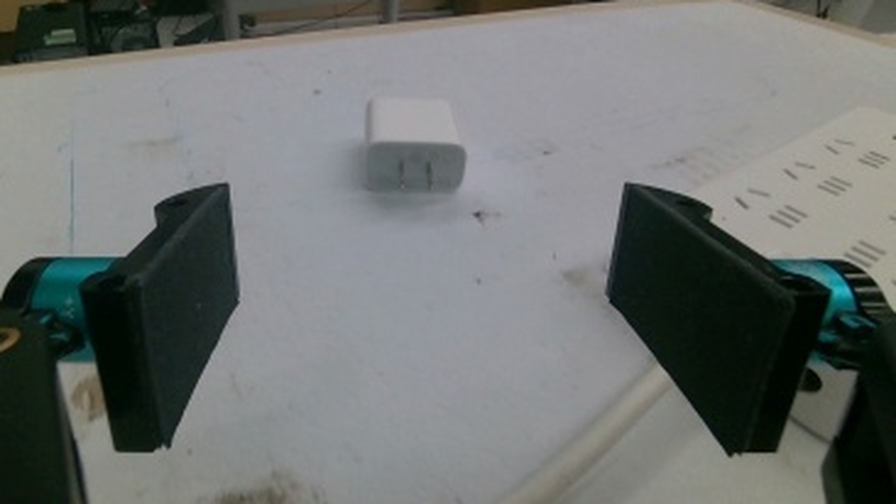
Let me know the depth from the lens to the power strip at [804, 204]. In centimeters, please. 20.8 centimeters
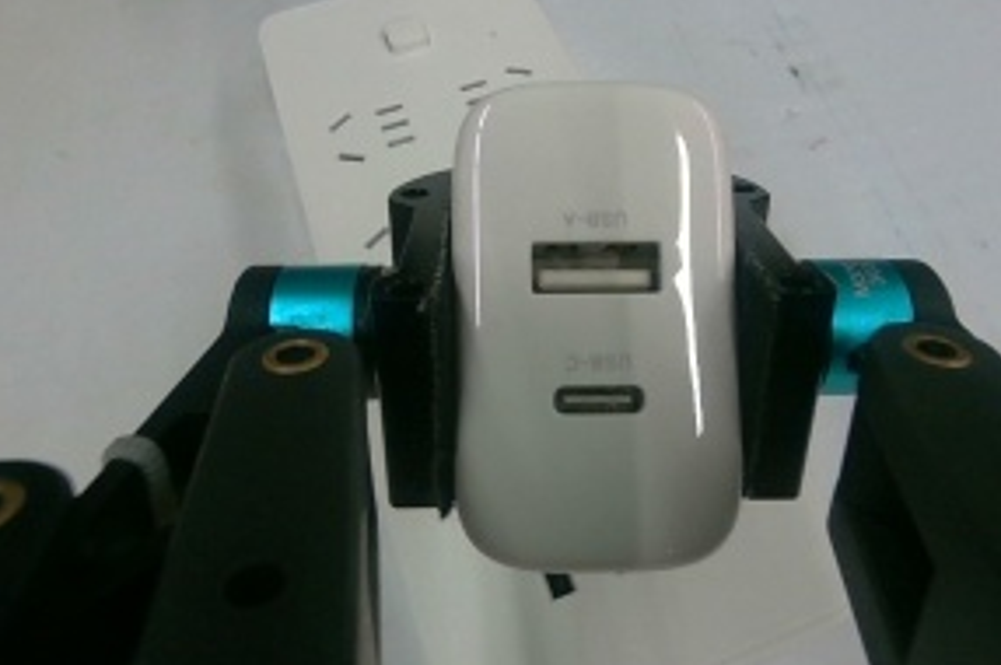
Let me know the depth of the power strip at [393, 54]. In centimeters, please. 22.5 centimeters
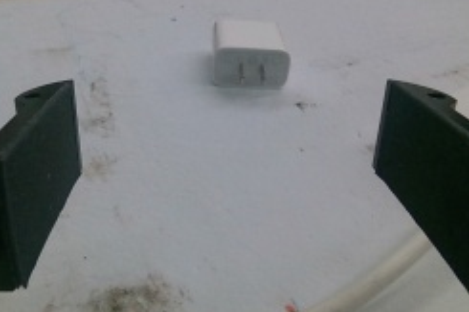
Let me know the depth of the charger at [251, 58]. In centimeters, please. 24.9 centimeters
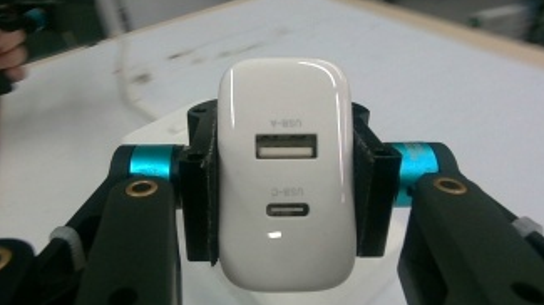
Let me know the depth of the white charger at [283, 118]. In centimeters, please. 9.7 centimeters
